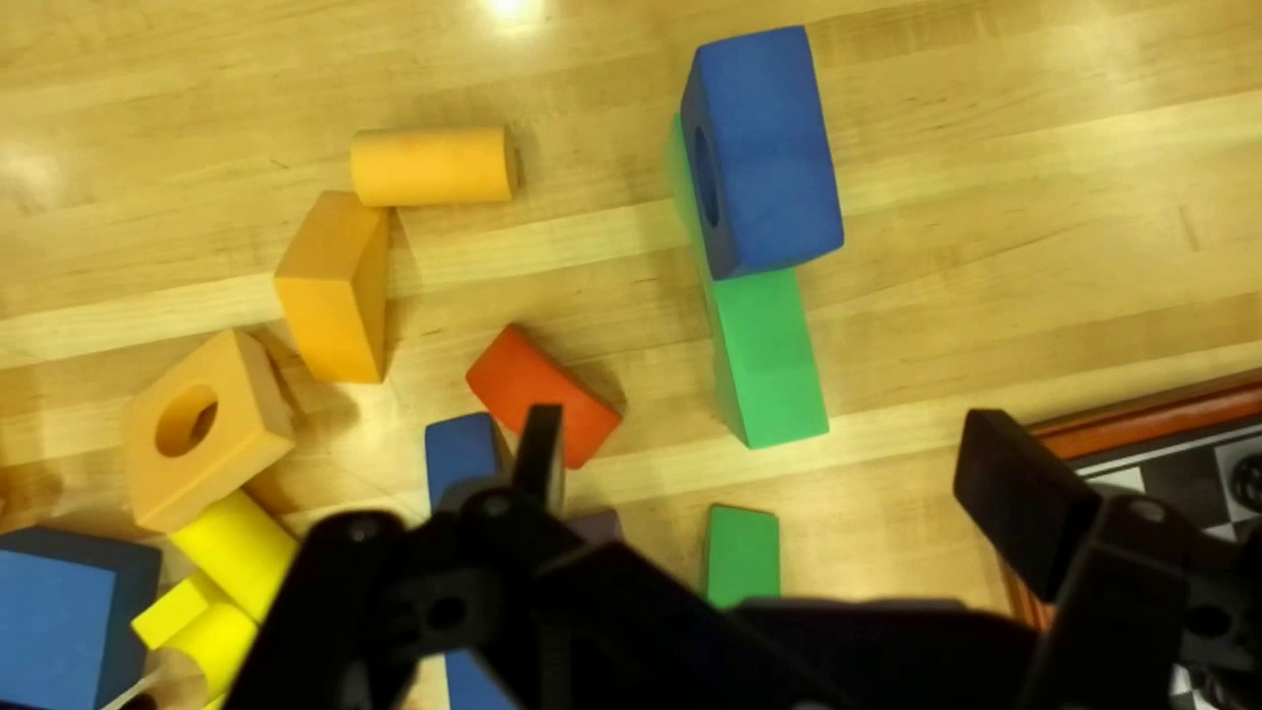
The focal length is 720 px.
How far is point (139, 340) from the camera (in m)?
0.391
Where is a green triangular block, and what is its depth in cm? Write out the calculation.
Pixel: (740, 556)
Opposite edges: (704, 556), (779, 556)
Size in the image = 779 - 704 = 75 px
Physical size ≈ 3.8 cm
Distance = focal length * physical size / size in the image = 720 * 3.8 / 75 = 36.5 cm
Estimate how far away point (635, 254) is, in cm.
38.8
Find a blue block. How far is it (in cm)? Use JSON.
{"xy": [774, 157], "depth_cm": 23.6}
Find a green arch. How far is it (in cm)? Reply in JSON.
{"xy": [769, 355], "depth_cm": 31.3}
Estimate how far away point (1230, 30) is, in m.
0.386
